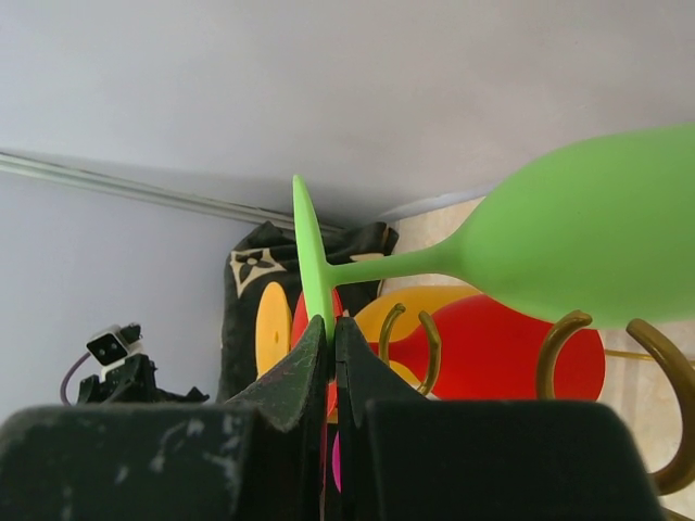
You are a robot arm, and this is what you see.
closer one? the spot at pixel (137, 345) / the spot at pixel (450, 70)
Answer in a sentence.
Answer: The spot at pixel (137, 345) and the spot at pixel (450, 70) differ in depth, and the closer of them is the spot at pixel (450, 70).
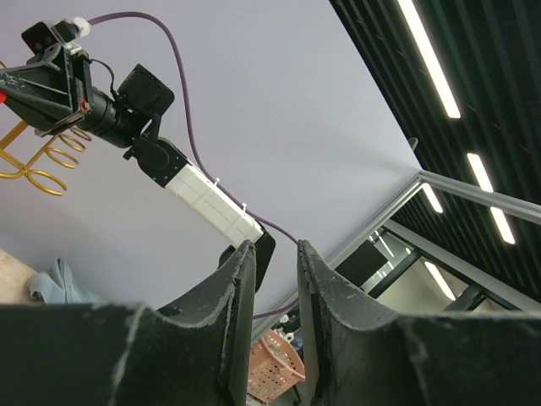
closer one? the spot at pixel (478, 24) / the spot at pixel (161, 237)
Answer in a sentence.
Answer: The spot at pixel (478, 24) and the spot at pixel (161, 237) differ in depth, and the closer of them is the spot at pixel (161, 237).
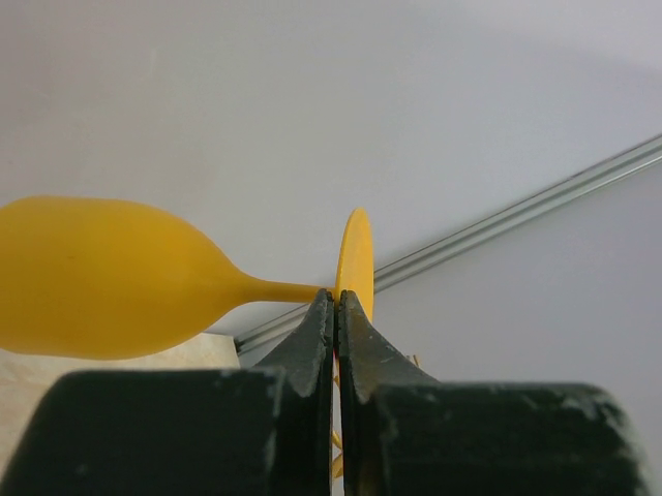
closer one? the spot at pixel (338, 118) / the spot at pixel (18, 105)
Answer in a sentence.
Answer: The spot at pixel (338, 118) and the spot at pixel (18, 105) differ in depth, and the closer of them is the spot at pixel (18, 105).
